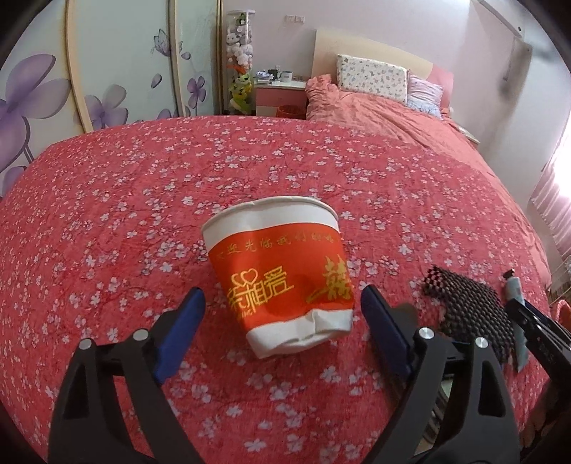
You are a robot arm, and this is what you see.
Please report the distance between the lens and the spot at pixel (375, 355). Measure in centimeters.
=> Somewhere near 11.7 centimeters.
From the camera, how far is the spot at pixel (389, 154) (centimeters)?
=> 28.4 centimeters or so.
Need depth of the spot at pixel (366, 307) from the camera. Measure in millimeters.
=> 108 millimeters from the camera.
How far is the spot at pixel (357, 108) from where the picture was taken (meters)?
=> Looks like 1.173 meters.
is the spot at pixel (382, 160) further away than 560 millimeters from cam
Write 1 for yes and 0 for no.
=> 0
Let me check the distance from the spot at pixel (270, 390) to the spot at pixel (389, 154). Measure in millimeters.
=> approx 319 millimeters
